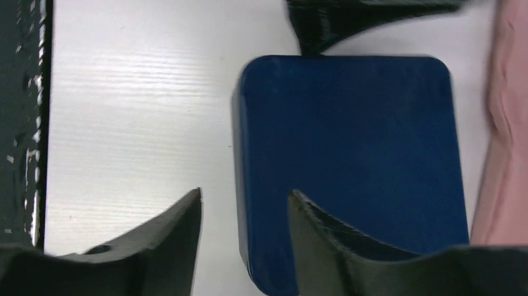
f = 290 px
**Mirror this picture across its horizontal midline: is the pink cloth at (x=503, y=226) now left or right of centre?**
right

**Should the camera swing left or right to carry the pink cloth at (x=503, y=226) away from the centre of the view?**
left

